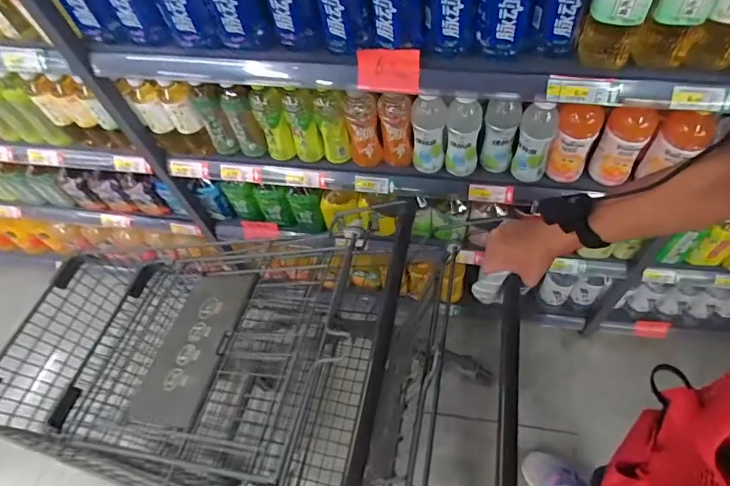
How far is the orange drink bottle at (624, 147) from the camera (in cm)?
86.4
